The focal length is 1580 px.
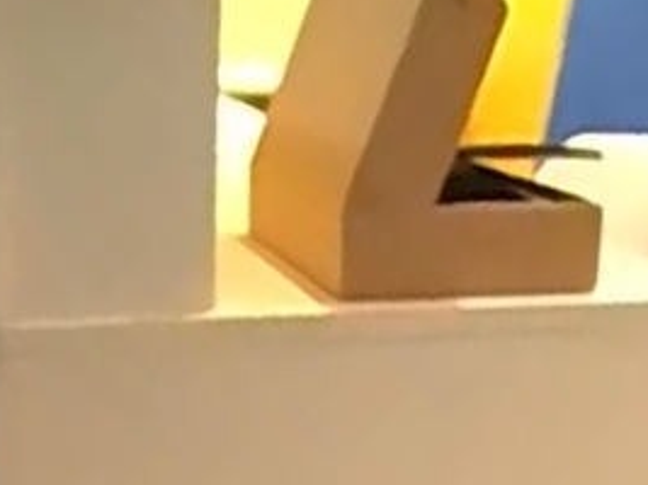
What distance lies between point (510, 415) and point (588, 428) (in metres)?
0.077

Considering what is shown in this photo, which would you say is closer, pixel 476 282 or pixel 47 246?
pixel 47 246

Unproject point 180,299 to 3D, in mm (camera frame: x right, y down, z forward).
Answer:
(-130, 52, 1430)

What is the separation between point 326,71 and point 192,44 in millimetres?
311

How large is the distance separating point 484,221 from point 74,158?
40.8 cm

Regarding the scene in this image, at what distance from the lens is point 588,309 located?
1508mm

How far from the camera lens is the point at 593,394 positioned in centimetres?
156.3

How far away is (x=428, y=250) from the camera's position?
1.504 metres

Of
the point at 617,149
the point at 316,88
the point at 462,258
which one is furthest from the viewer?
the point at 617,149

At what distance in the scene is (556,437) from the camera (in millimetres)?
1587

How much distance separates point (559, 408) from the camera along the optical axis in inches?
61.76

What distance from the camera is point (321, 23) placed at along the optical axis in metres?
1.686

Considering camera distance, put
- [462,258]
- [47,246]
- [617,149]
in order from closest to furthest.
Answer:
[47,246]
[462,258]
[617,149]

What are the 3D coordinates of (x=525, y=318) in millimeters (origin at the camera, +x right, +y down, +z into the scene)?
(189, 72, 1516)

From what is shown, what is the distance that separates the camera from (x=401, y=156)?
147.9 centimetres

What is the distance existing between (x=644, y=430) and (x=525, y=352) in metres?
0.149

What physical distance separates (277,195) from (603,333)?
378 mm

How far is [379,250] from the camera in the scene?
1.495 meters

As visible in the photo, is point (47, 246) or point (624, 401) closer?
point (47, 246)

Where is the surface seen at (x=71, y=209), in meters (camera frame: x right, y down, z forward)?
(-0.218, -0.028, 1.352)

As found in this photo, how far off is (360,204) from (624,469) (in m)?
0.383

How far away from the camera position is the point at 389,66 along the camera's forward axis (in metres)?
1.503

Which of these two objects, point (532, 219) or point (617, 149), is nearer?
point (532, 219)
